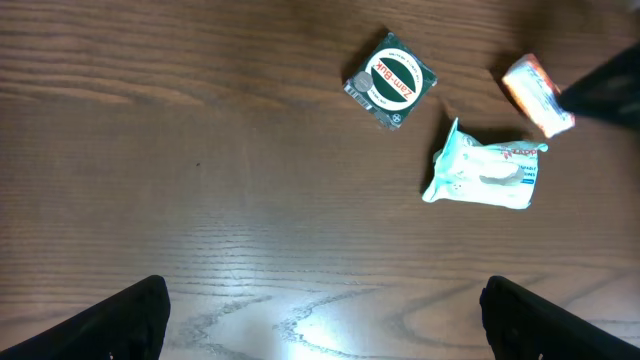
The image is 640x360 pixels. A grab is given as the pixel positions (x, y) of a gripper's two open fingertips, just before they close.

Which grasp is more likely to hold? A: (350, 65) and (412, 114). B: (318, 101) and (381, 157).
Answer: A

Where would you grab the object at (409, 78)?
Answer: [[354, 55], [416, 115]]

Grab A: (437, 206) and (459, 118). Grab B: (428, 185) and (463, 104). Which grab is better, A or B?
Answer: A

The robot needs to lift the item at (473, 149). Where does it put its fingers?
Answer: [[464, 211], [487, 130]]

